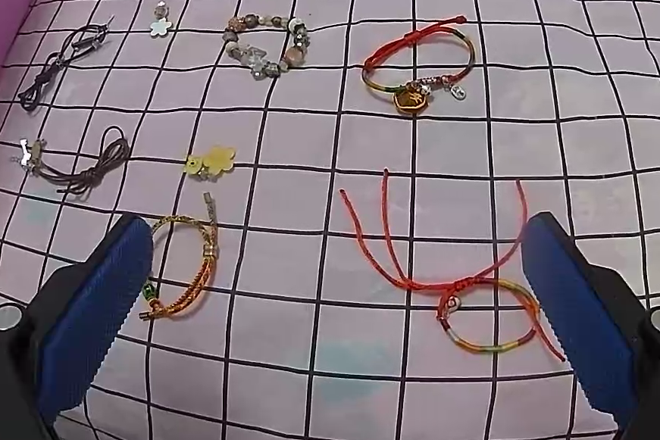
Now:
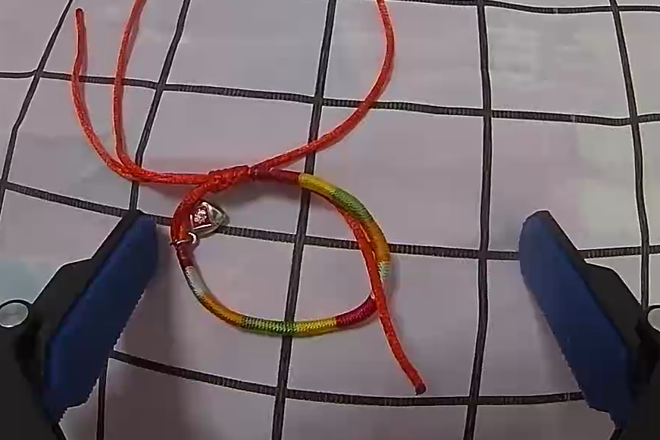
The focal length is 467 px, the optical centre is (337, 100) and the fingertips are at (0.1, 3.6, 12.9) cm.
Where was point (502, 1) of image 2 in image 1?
[576, 175]
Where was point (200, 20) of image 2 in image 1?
[423, 198]
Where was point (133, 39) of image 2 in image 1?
[387, 211]
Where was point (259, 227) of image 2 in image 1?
[476, 305]
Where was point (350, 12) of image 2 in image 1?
[503, 190]
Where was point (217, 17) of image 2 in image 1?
[433, 197]
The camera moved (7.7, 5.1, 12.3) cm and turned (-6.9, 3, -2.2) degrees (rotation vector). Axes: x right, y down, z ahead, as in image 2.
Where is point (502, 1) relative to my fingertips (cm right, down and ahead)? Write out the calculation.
Same point in image 1: (576, 175)
Lens distortion: too large to triangulate
Depth: about 13.8 cm
Right of the camera: about 5.2 cm
Down from the camera: about -3.1 cm
From the fingertips = (right, down, depth) - fingertips = (5.2, -3.1, 13.8) - (0.1, 3.6, 12.9) = (5.1, -6.7, 0.9) cm
Would the fingertips close on that exact spot? no
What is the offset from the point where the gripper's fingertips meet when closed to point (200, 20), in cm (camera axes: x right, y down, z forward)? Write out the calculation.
Same point in image 1: (423, 198)
Lens distortion: small
With the camera's turn undone = (423, 198) rotated by (6.9, -3, 2.2) degrees = (394, 143)
Shift in x = 394 - 200 = 194 px
Pixels from centre = 394 - 337 = 57 px
Depth = (focal length * move right - pixels from centre * move ahead) / shift = (467 * 7.7 - 57 * 12.3) / 194 = (3595.9 - 701.1) / 194 = 2894.8 / 194 = 14.9 cm
Right of the camera: about -4.6 cm
Down from the camera: about -2.7 cm
From the fingertips = (right, down, depth) - fingertips = (-4.6, -2.7, 14.9) - (0.1, 3.6, 12.9) = (-4.7, -6.3, 2.0) cm
Would the fingertips close on that exact spot? no
